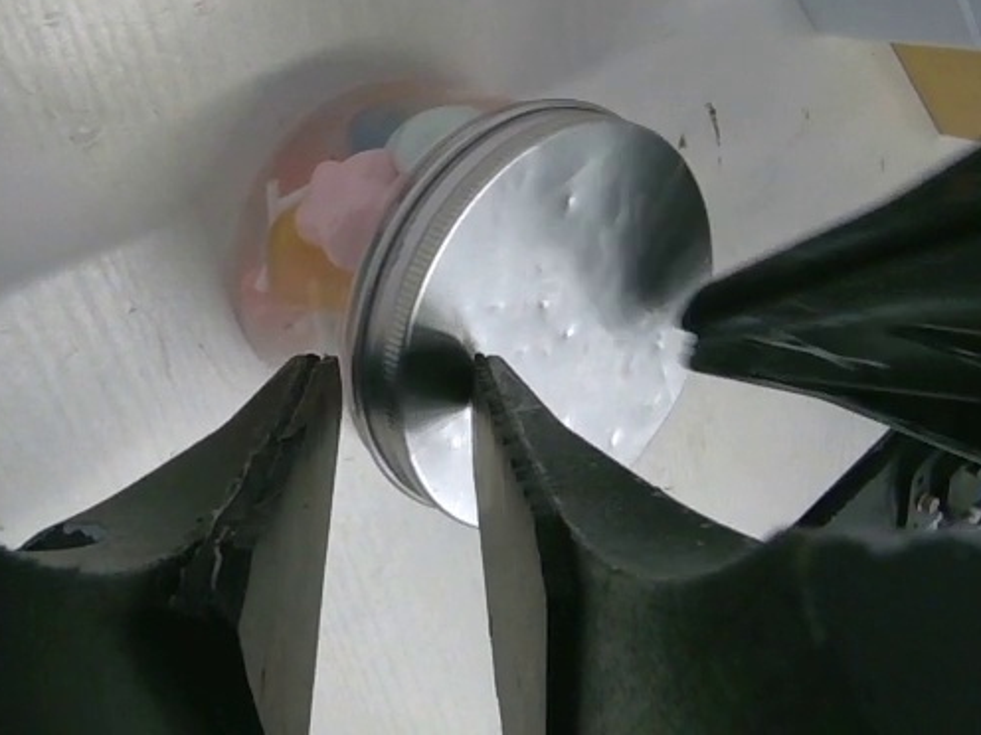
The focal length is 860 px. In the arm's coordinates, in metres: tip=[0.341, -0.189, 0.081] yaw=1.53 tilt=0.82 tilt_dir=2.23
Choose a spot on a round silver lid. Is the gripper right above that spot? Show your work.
Round silver lid: pixel (536, 265)
Where the gripper would land: (402, 376)
Offset right in the picture ≈ 0.022 m
Offset up in the picture ≈ 0.018 m
Picture right, in the arm's axes = (cos(yaw), sin(yaw)) = (cos(1.53), sin(1.53)) = (0.041, 0.999)
Picture up, in the arm's axes = (-sin(yaw), cos(yaw)) = (-0.999, 0.041)
Move = offset right · picture right + offset up · picture up = 0.022 · (0.041, 0.999) + 0.018 · (-0.999, 0.041) = (-0.017, 0.023) m
New position = tip + move = (0.341, -0.189) + (-0.017, 0.023) = (0.324, -0.166) m
Distance to move = √((-0.017)² + 0.023²) = 0.029 m
Lined up (within 0.02 m)? 0.029 ≥ 0.02, so no
